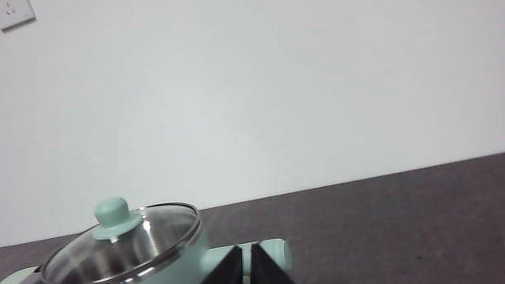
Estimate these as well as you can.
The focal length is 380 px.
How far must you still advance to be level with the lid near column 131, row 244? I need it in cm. 20.3 cm
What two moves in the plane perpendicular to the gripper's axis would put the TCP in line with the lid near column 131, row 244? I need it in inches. left by 4.2 in, down by 4.9 in
